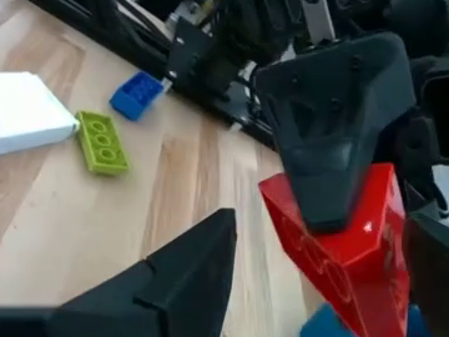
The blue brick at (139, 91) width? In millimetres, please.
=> 32
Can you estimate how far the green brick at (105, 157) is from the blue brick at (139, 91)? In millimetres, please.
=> 110
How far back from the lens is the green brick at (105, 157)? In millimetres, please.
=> 336
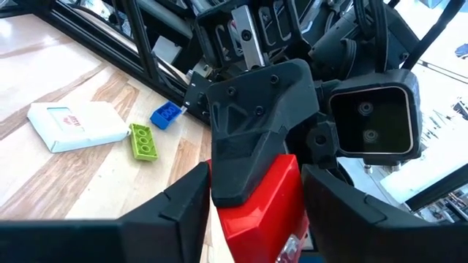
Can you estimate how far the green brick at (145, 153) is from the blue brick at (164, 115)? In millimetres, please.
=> 102
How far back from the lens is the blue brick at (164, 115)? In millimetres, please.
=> 421
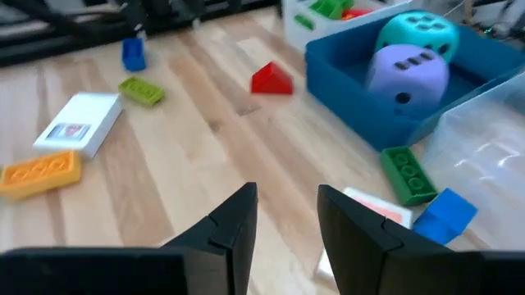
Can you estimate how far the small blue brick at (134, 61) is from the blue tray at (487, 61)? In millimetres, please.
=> 539
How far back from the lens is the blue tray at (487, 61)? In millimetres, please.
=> 395
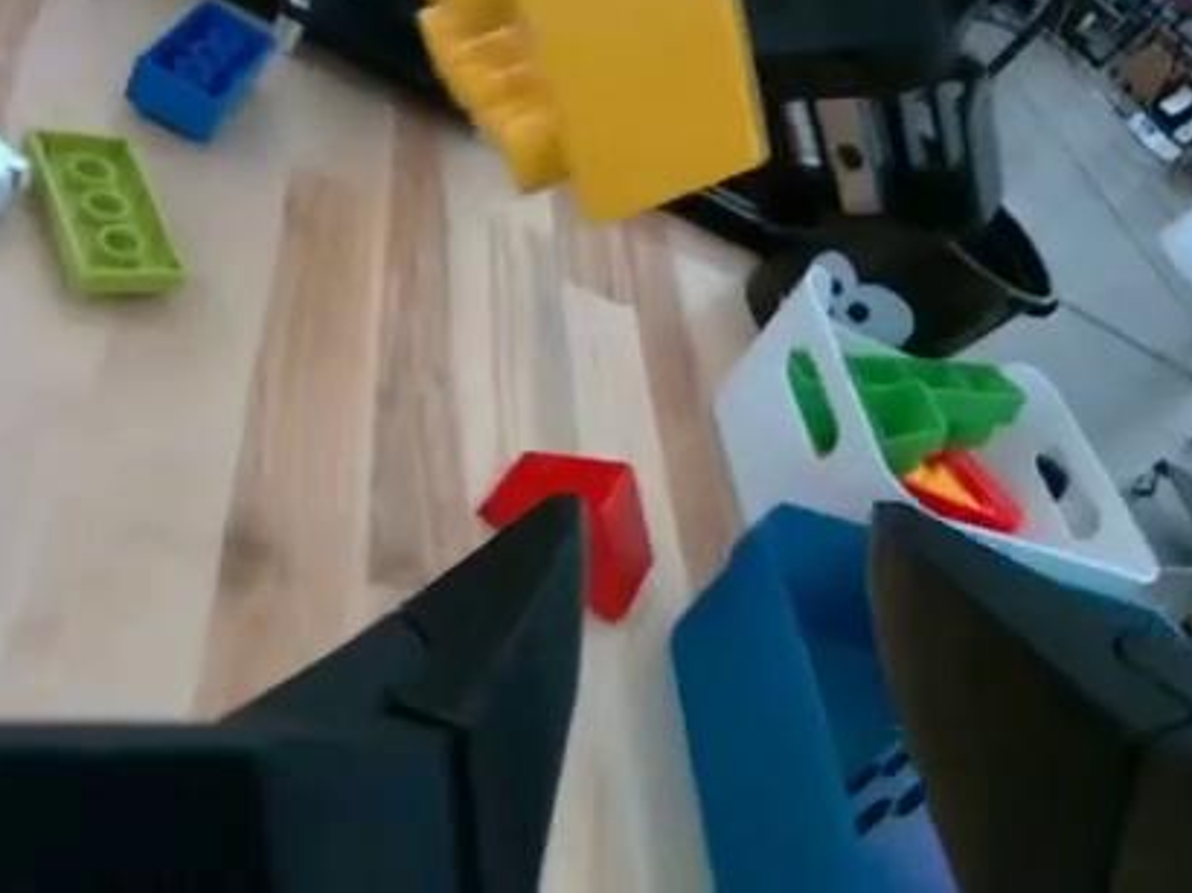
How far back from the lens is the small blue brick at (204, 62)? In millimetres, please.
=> 366
